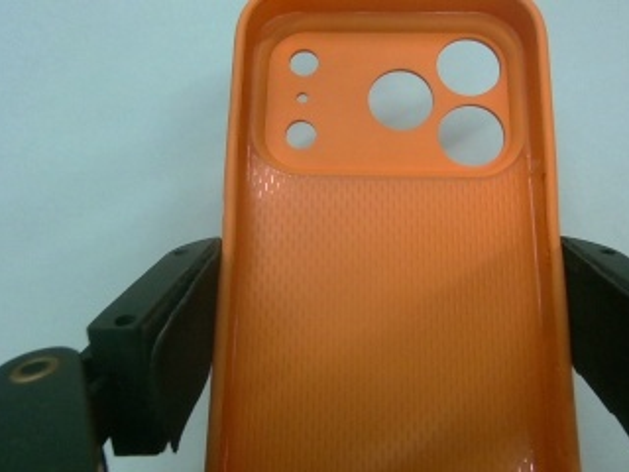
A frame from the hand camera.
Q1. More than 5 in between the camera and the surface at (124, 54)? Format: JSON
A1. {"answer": true}

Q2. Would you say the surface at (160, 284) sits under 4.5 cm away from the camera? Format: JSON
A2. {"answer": false}

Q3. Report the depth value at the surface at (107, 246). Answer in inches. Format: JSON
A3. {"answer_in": 5.9}

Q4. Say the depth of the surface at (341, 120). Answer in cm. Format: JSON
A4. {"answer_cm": 9.4}

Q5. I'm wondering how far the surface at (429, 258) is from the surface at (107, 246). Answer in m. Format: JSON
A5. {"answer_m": 0.113}

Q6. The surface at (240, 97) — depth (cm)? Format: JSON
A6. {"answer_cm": 9.1}

